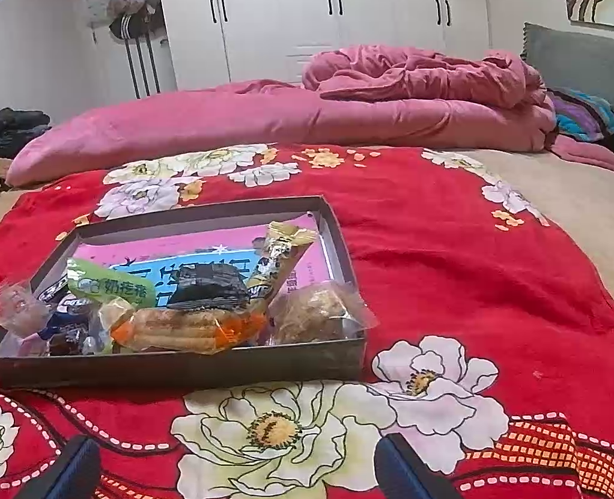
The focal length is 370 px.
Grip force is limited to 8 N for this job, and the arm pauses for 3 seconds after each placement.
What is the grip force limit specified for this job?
The grip force limit is 8 N.
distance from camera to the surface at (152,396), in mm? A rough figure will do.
216
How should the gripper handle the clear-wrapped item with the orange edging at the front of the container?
It should be grasped gently and lifted with light pressure, so that the contents are not crushed and the wrapper does not tear.
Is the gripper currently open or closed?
The gripper is open, as its two dark fingers are set well apart at the bottom of the view.
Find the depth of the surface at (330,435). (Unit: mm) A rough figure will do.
186
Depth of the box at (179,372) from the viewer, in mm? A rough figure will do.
217
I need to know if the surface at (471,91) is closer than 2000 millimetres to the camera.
yes
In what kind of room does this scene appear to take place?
The scene appears to take place in a bedroom.
